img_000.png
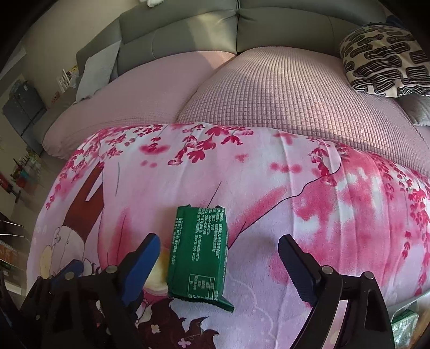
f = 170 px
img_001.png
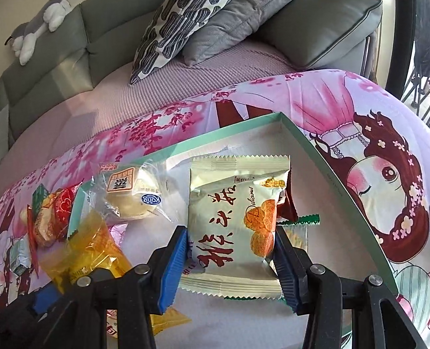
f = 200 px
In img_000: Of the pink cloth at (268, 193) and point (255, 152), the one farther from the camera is point (255, 152).
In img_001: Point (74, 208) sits 8.6 inches from the camera.
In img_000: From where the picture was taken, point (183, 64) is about 19.0 inches away.
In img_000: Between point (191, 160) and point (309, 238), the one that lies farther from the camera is point (191, 160).
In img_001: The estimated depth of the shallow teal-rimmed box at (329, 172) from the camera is 6.6 inches.
